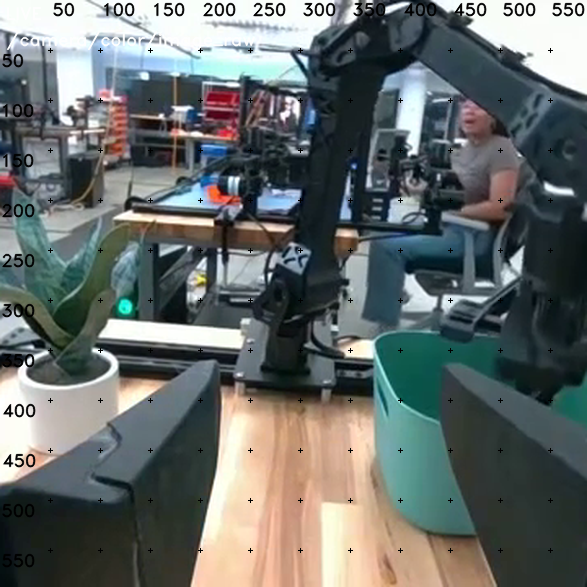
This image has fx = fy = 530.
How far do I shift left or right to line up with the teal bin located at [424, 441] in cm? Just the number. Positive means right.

+9.4

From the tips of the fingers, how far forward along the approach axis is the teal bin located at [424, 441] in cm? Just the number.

26.8

